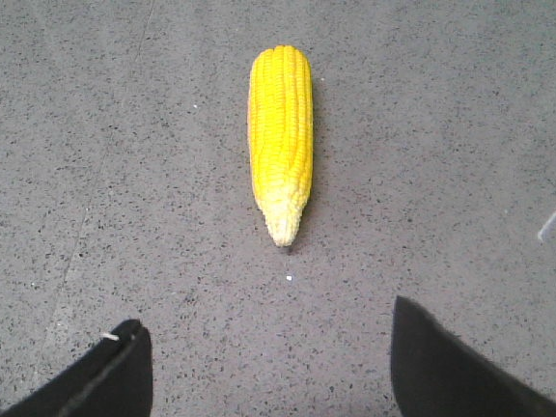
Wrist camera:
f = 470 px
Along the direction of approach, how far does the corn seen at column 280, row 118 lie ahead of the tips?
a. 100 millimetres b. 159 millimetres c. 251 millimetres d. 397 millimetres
c

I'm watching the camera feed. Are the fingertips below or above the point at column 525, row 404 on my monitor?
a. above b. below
a

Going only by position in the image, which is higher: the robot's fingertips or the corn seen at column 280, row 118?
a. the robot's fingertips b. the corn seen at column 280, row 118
b

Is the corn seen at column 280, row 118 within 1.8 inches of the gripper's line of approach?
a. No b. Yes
b

